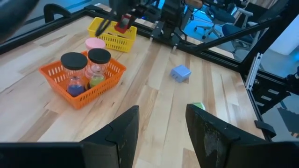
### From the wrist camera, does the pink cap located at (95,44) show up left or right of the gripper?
Left

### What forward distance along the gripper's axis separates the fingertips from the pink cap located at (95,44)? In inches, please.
10.0in

